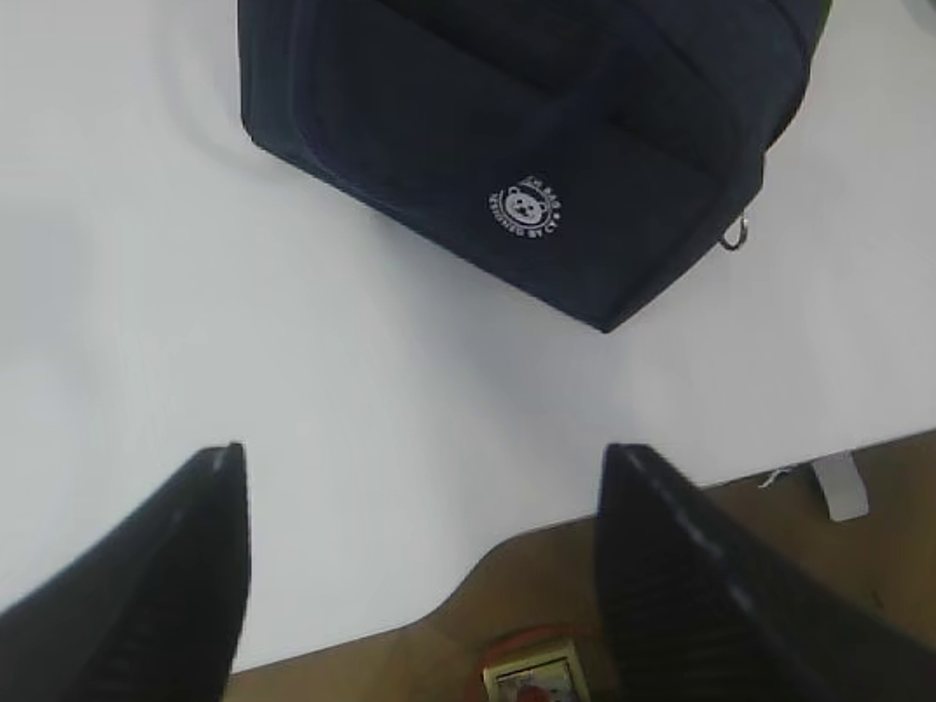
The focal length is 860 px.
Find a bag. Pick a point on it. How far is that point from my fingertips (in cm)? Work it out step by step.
Where the fingertips would meet: pixel (428, 533), depth ≈ 12.0 cm
Bag: pixel (550, 63), depth ≈ 32.8 cm
Ahead = object depth − fingertip depth = 32.8 − 12.0 = 20.8 cm
Right of the fingertips ≈ 5.1 cm
Down from the fingertips ≈ -11.8 cm
Distance = √(ahead² + right² + down²) = √(20.8² + 5.1² + (-11.8)²) = 24.5 cm
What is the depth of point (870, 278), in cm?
44.6
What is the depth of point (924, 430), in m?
0.416
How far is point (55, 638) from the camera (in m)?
0.073
